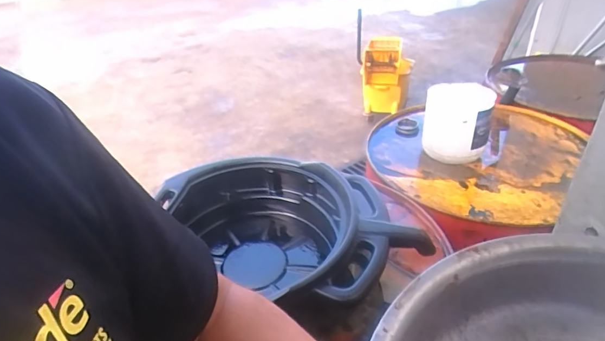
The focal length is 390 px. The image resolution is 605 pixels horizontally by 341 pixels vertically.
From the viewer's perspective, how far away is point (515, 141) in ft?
3.430

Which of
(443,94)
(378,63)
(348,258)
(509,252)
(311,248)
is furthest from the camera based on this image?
(378,63)

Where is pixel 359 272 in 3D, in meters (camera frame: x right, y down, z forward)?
(0.080, 0.143, 0.552)

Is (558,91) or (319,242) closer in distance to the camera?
(319,242)

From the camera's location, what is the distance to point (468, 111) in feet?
2.844

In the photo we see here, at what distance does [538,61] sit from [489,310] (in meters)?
1.280

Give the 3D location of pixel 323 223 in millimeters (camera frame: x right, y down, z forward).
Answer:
(41, 103, 765)

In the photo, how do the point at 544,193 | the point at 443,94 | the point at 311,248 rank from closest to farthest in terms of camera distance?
the point at 311,248 → the point at 544,193 → the point at 443,94

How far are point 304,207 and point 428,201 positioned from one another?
271 mm

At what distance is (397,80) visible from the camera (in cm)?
263.5

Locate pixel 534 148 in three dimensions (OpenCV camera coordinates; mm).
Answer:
(585, -54, 994)

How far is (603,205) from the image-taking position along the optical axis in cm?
51.7

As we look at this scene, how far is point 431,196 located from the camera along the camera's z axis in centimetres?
86.4

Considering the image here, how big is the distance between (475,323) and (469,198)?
14.09 inches

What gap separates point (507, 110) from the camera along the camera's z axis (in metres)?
1.159

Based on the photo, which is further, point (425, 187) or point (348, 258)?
point (425, 187)

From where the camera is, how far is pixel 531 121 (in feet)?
3.654

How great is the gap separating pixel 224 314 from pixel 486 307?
36.9 cm

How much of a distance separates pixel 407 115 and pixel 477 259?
0.706 meters

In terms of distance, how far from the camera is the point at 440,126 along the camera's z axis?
93.1 centimetres

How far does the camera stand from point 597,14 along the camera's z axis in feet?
6.711

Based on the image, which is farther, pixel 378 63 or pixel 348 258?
pixel 378 63

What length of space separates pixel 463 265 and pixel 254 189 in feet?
1.576
